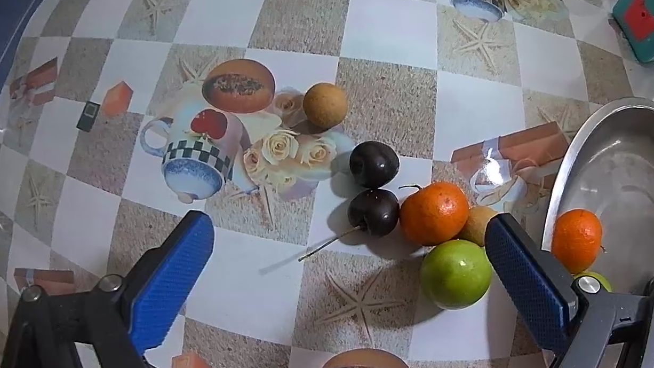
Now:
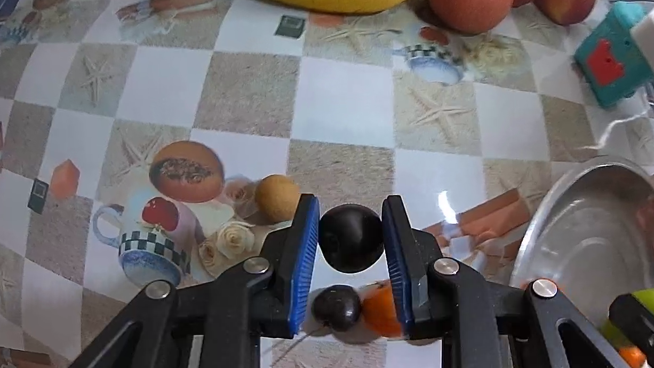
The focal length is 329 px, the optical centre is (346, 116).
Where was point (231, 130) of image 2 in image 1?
[284, 49]
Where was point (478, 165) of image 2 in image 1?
[517, 94]
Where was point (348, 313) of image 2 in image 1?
[384, 215]
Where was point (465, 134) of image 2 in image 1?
[505, 65]
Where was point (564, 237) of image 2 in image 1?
[603, 179]
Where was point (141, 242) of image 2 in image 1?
[187, 150]
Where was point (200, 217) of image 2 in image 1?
[248, 126]
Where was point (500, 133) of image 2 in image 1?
[538, 69]
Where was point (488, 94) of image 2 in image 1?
[527, 33]
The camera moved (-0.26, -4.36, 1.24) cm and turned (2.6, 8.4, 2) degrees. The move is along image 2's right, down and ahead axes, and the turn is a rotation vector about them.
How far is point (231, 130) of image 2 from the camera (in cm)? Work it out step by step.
Same point in image 1: (284, 49)
Lens distortion: small
Without the rotation = (284, 49) rotated by (-2.6, -8.4, -2) degrees = (231, 65)
Shift in y = 65 - 130 = -65 px
Pixels from centre = 65 - 116 = -51 px
Depth = (focal length * move down - pixels from centre * move ahead) / shift = (329 * (-4.36) - (-51) * 1.24) / (-65) = (-1434.44 - (-63.24)) / (-65) = -1371.2 / (-65) = 21.1 cm
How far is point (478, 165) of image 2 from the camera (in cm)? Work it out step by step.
Same point in image 1: (517, 94)
Lens distortion: too large to triangulate
Depth by eye: about 21.4 cm
